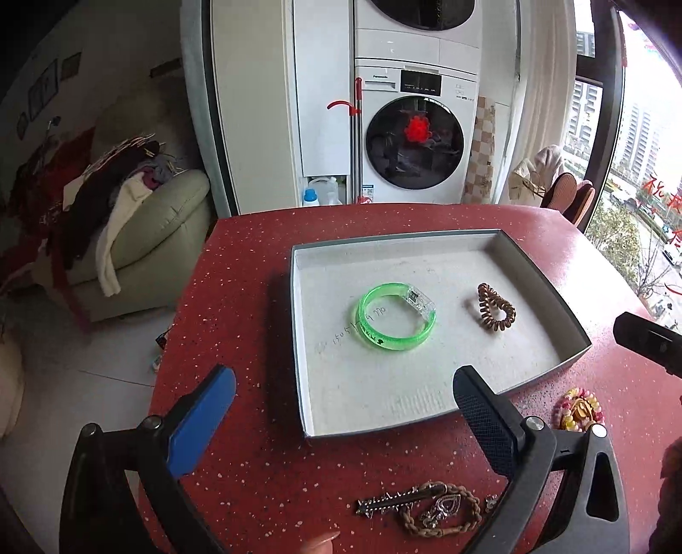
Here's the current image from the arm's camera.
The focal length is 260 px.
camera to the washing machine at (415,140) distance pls 106.5 cm
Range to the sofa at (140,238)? 64.1 cm
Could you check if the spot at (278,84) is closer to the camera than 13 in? no
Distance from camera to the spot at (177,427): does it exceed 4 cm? yes
